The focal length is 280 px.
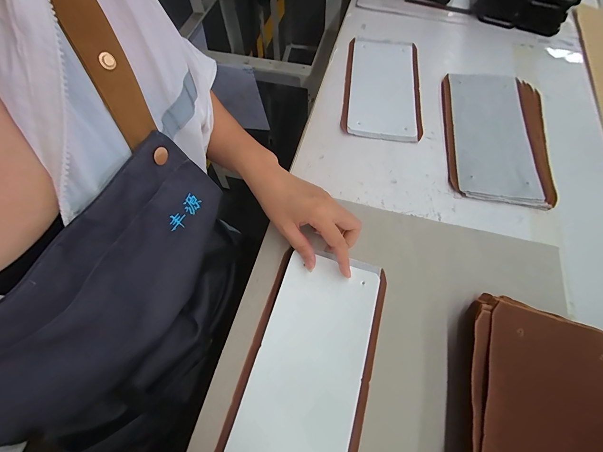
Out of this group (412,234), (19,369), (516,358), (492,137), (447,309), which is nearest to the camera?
(19,369)

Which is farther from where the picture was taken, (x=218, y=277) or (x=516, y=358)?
(x=218, y=277)

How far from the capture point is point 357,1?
0.598 metres

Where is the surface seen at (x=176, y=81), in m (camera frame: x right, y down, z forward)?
(-0.112, -0.129, 0.254)

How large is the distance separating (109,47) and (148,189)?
0.100m

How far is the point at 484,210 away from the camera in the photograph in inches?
15.24

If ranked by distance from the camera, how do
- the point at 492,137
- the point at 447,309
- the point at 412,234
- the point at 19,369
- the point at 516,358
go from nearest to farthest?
the point at 19,369
the point at 516,358
the point at 447,309
the point at 412,234
the point at 492,137

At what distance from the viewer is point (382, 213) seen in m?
0.388

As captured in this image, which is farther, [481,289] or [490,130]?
[490,130]

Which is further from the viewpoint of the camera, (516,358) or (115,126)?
(516,358)

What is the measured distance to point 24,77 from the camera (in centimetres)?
15.3

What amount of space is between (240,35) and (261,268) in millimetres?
993

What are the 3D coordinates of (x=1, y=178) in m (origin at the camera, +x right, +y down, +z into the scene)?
(-0.170, -0.027, 0.161)

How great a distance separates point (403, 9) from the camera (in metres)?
0.594

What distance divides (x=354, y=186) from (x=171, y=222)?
25.1cm

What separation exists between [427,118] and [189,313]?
46.1 centimetres

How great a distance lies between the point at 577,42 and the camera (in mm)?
541

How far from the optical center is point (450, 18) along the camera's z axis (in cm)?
57.6

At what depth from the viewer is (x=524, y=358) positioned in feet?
0.902

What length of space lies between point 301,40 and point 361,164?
125.9 centimetres

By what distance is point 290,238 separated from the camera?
332mm

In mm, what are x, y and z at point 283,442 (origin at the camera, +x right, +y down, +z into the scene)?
(-17, 210, 275)

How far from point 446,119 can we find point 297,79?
38.8 cm
